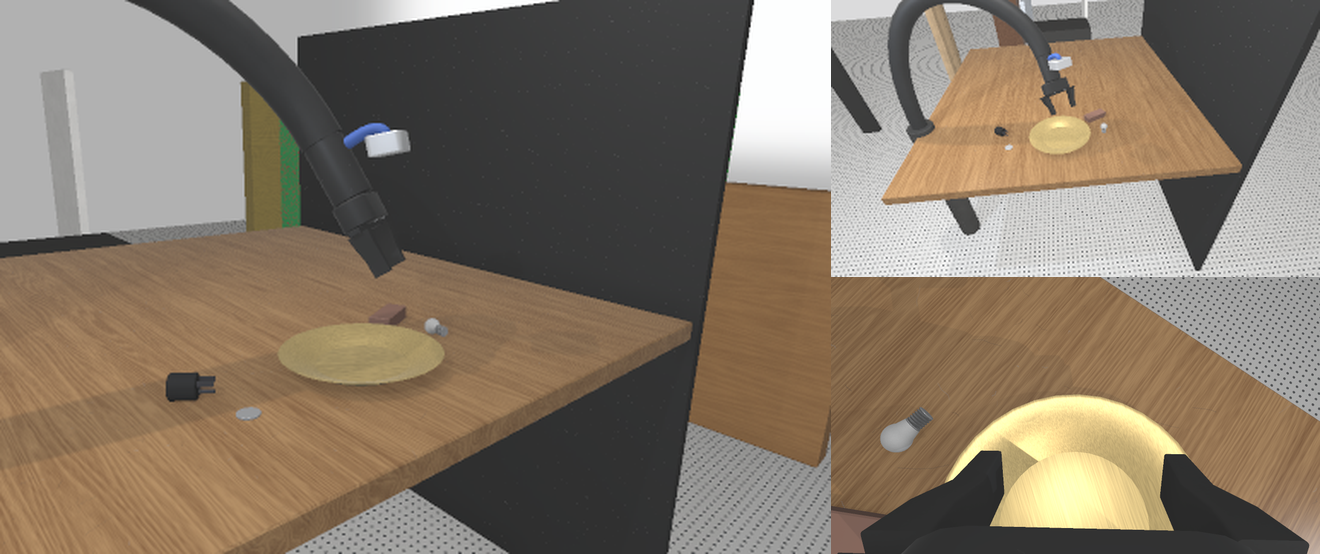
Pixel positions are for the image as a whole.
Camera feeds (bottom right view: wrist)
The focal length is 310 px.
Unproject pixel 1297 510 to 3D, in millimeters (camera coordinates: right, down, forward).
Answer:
(179, 76, 249)

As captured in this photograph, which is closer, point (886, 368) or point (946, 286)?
point (886, 368)

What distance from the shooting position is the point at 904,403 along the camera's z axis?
25.7 cm

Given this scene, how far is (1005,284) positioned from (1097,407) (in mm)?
148

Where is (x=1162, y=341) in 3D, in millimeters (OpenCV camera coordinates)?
(79, -67, 279)

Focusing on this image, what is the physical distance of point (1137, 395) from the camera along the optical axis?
26.7cm

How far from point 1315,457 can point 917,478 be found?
1.071 feet

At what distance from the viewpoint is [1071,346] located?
0.275 m

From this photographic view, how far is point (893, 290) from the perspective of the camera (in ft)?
0.920

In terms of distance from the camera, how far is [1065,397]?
0.242 meters

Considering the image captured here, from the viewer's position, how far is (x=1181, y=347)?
27.9cm

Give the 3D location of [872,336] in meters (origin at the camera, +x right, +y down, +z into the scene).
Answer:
(-0.177, -0.069, 0.270)

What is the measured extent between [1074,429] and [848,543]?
17.5 centimetres

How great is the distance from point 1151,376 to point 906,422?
202 mm

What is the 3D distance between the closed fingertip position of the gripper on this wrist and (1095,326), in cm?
18.7

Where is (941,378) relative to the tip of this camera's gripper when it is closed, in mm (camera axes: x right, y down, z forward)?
(-117, -56, 137)

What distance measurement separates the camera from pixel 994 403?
0.853 ft

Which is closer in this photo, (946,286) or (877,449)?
(877,449)

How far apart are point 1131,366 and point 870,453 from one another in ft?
0.744

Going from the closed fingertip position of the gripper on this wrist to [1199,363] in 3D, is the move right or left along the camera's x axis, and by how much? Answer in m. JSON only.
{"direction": "right", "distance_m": 0.108}

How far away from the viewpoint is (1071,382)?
267 mm

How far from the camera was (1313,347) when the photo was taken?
97.0cm

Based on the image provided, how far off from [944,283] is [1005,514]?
0.212 metres
